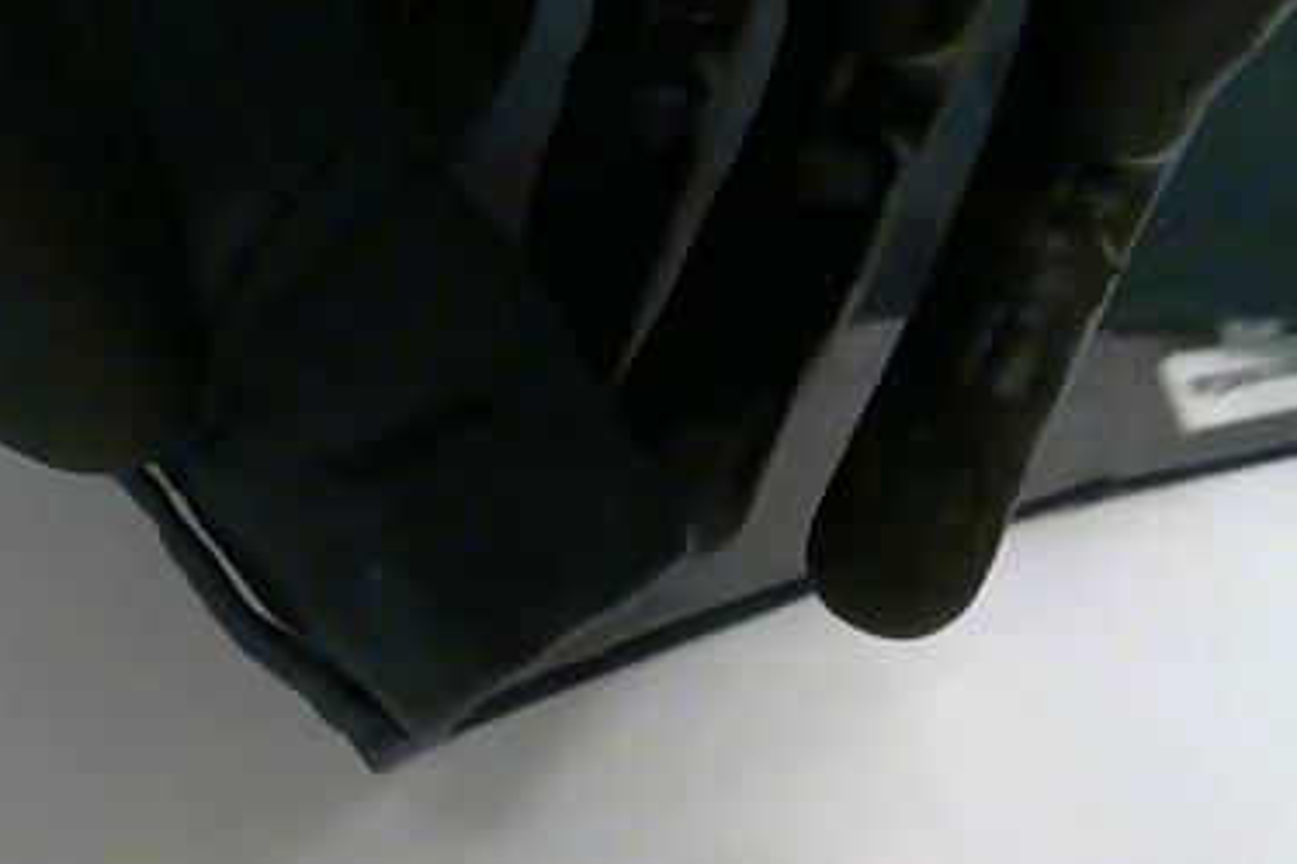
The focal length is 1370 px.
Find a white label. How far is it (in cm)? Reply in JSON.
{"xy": [1264, 383], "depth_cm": 28.9}
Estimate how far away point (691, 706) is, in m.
0.215
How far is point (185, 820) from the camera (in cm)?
17.8
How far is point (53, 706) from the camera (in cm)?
17.4
